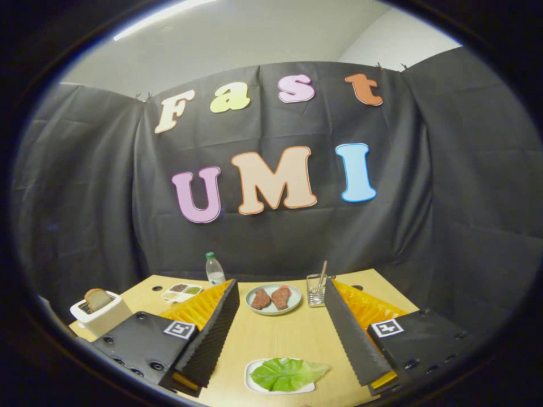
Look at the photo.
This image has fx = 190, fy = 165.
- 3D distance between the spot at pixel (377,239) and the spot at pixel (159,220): 112.4 centimeters
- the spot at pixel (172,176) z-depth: 87.5 centimeters
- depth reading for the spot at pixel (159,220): 89.8 centimeters
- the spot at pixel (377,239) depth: 73.7 centimeters
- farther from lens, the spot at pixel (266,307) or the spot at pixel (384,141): the spot at pixel (384,141)
